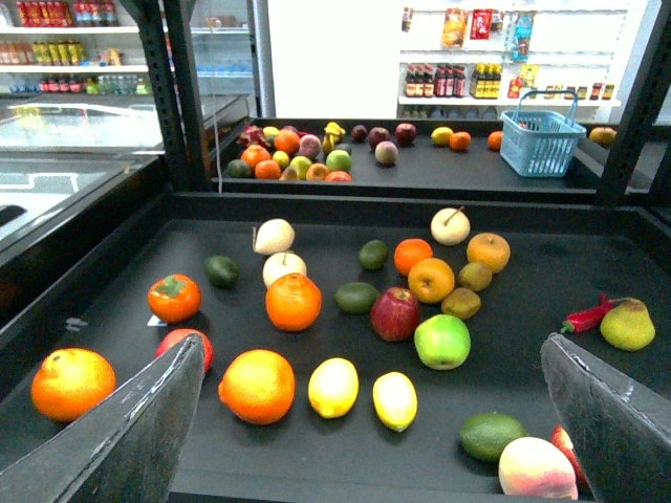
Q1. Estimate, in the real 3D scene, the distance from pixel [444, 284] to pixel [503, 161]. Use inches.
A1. ~42.5 in

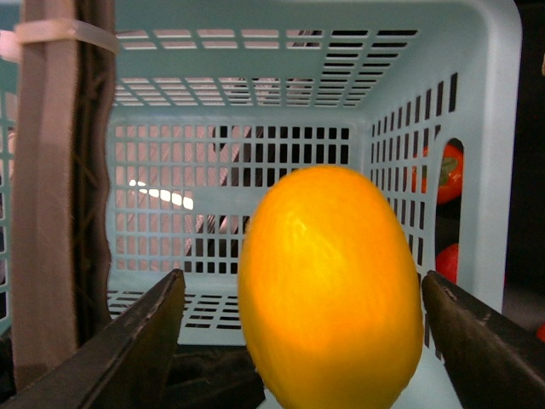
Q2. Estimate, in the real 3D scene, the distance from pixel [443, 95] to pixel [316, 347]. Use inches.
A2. ~7.0 in

